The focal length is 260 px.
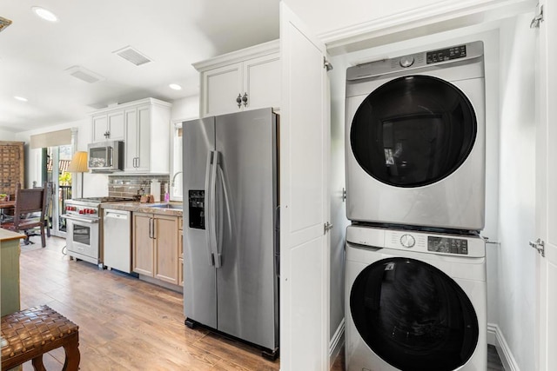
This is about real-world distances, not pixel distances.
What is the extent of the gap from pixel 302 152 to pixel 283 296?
69 cm

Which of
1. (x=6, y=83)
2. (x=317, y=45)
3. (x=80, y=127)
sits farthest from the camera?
(x=80, y=127)

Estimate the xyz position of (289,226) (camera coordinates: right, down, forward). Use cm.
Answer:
(5, 19, 122)

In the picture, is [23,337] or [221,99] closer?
[23,337]

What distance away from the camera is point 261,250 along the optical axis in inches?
75.0

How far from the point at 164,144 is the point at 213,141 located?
2.16 meters

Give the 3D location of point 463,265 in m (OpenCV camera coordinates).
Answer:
(0.95, 0.41, 1.35)

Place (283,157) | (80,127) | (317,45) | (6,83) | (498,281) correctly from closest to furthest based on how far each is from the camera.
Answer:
1. (283,157)
2. (317,45)
3. (498,281)
4. (6,83)
5. (80,127)

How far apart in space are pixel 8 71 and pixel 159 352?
3.87m

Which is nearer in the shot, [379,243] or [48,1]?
[379,243]

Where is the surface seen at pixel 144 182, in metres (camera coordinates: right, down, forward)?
(-2.16, -0.06, 4.23)

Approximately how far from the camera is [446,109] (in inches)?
57.0

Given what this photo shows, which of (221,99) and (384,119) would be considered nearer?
(384,119)

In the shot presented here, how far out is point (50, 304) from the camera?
8.86ft

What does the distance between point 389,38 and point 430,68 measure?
29 centimetres

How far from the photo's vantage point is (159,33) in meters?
2.36

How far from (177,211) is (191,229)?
0.71 m

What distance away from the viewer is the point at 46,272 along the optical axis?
3592mm

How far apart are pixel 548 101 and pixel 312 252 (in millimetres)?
1205

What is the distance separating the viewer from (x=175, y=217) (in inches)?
115

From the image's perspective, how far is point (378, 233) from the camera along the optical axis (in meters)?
1.55

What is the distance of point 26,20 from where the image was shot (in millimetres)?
2244

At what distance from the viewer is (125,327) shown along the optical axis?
2.29 meters
